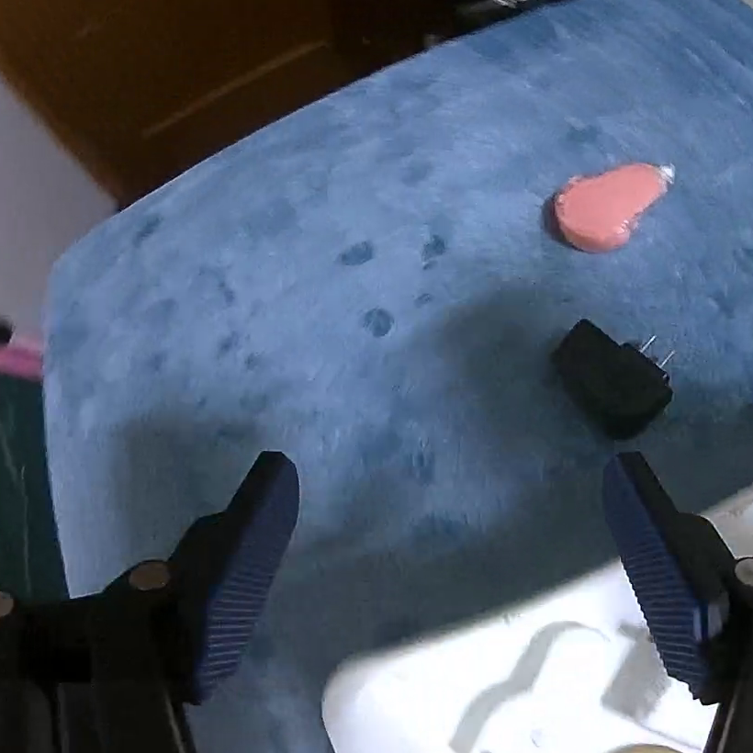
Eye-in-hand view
**Question:** Would pulling the black plug adapter to the right bring it closer to the centre of the photo?
**Answer:** No.

**Question:** After a pan to centre the black plug adapter that stops halfway, on which side of centre does the black plug adapter remain, left or right?
**Answer:** Right.

